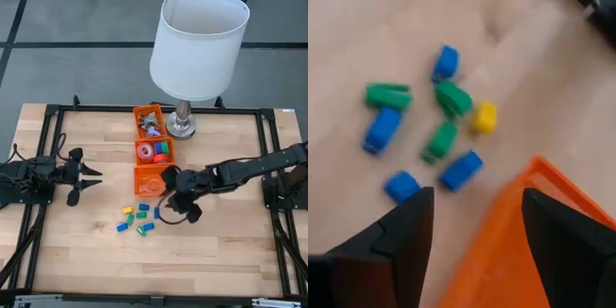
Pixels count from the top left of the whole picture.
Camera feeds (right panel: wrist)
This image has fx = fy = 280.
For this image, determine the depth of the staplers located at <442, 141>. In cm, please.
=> 23.1 cm
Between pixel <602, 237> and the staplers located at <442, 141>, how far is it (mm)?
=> 174 mm
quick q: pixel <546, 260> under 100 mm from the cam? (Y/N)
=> Y
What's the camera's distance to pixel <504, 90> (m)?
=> 0.309 m
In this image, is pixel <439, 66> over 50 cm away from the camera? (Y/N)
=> N
